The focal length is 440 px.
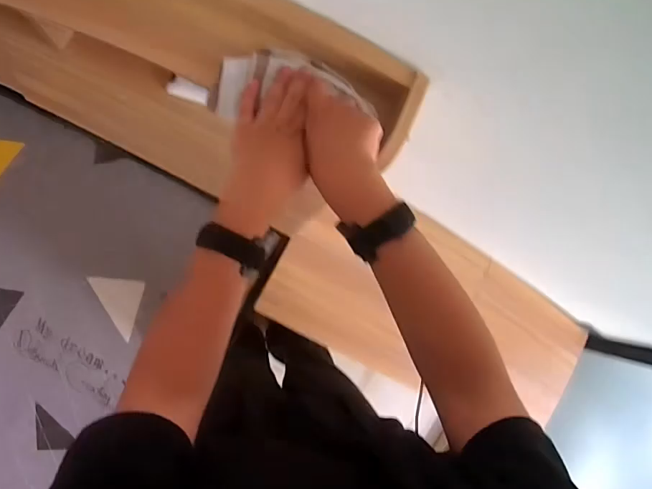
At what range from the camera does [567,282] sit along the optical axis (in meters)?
1.037

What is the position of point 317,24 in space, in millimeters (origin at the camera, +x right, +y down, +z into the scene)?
(1, -229, 423)

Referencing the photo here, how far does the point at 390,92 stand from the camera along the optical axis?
0.463 meters

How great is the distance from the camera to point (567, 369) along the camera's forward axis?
3.341ft

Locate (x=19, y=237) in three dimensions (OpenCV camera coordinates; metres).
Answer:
(-0.678, -0.012, 0.817)

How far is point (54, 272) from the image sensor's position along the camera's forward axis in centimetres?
83.7

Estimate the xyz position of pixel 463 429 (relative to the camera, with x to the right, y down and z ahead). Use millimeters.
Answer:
(115, 141, 314)

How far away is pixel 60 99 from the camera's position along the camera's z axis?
70.0 cm

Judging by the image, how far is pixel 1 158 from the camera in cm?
78.9

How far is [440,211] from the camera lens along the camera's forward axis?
920 millimetres

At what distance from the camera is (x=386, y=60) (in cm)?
44.1

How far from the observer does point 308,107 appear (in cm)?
43.9
